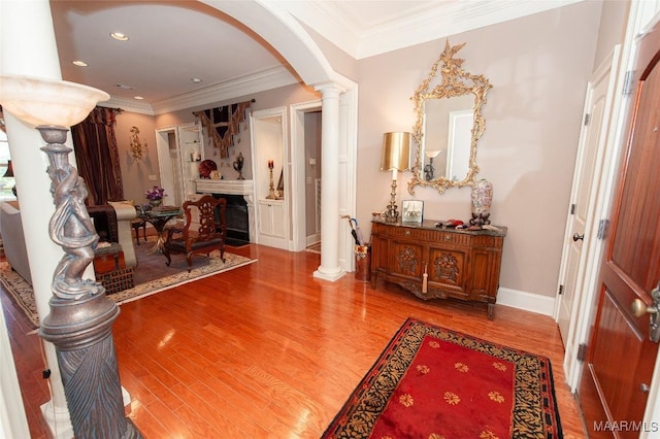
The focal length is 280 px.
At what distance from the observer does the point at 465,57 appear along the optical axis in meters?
2.86

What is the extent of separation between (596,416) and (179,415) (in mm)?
2193

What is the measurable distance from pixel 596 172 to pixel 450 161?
132 centimetres

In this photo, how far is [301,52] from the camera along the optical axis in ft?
9.36

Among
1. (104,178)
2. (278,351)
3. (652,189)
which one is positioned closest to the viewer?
(652,189)

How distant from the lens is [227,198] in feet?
18.1

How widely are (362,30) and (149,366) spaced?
151 inches

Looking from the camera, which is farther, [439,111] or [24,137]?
[439,111]

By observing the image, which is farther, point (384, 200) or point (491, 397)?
point (384, 200)

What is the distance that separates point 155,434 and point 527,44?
13.1 ft

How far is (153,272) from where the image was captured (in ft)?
12.4

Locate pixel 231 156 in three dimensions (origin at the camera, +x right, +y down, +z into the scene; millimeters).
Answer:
(-1861, -1199, 5367)

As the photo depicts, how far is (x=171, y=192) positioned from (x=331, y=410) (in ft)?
22.1

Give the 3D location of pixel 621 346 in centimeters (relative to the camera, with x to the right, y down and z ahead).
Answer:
(128, 56, 125)

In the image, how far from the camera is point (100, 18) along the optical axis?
2.87m

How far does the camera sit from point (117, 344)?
224 centimetres

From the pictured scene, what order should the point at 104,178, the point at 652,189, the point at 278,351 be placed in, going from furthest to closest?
the point at 104,178
the point at 278,351
the point at 652,189

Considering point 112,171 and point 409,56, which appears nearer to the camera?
point 409,56

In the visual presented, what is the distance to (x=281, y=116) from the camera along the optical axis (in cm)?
458

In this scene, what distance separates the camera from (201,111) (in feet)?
18.0

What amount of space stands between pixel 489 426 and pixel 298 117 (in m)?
4.16

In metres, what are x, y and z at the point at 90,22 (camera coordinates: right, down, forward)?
(-2.48, -2.04, 2.94)

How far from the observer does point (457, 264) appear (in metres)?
2.70
